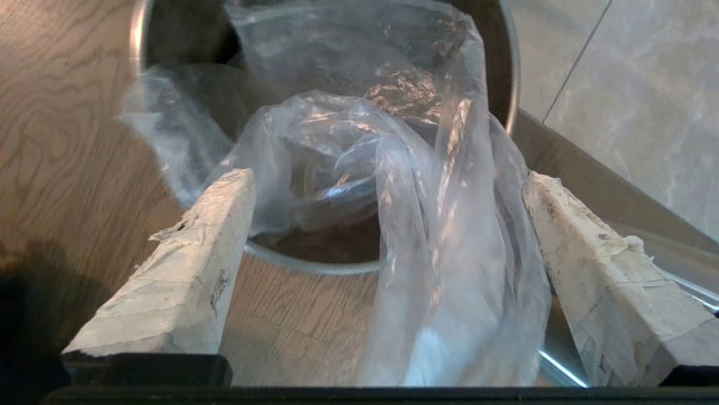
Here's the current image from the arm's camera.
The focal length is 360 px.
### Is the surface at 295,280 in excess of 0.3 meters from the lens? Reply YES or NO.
YES

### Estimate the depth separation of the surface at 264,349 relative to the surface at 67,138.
0.11 meters

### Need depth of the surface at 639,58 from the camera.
0.61 meters

